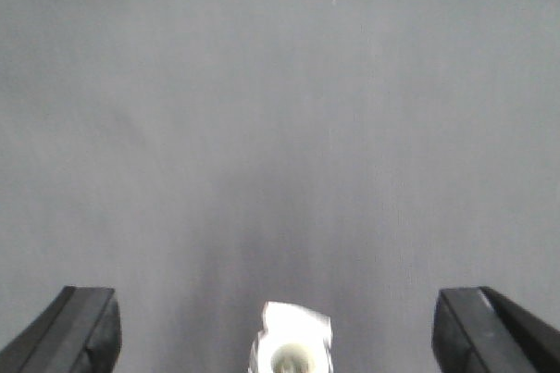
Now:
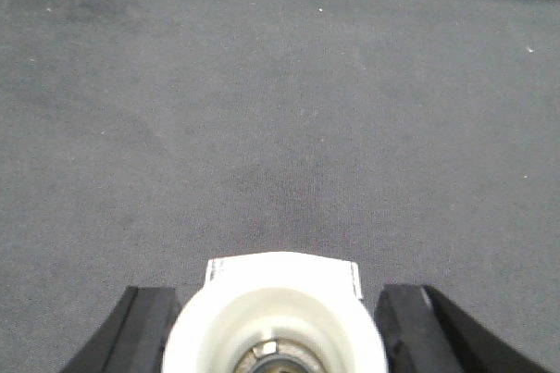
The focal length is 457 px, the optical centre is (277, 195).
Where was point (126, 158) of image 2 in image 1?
[104, 156]
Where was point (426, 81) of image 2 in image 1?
[448, 75]
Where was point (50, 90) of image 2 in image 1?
[26, 77]
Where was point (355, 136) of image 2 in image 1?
[366, 137]
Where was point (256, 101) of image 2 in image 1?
[255, 94]
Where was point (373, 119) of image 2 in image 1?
[387, 118]
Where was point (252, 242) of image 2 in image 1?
[241, 258]
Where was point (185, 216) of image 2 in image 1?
[166, 225]
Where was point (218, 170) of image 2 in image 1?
[208, 173]
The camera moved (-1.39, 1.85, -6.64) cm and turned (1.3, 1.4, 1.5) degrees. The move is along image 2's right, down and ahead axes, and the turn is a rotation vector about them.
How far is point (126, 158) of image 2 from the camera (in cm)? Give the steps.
Same point in image 1: (104, 156)
Lens distortion: small
With the camera's turn undone = (104, 156) rotated by (-1.3, -1.4, -1.5) degrees = (91, 171)
Shift in x = 91 - 126 = -35 px
Pixels from centre = 91 - 277 = -186 px
Depth = (focal length * move right - pixels from centre * move ahead) / shift = (457 * (-1.39) - (-186) * (-6.64)) / (-35) = (-635.23 - 1235.04) / (-35) = -1870.27 / (-35) = 53.4 cm
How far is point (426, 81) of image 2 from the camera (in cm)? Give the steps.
Same point in image 1: (448, 75)
Lens distortion: small
With the camera's turn undone = (448, 75) rotated by (-1.3, -1.4, -1.5) degrees = (431, 83)
Shift in x = 431 - 426 = 5 px, too small to triangulate
Depth ≈ 63.8 cm
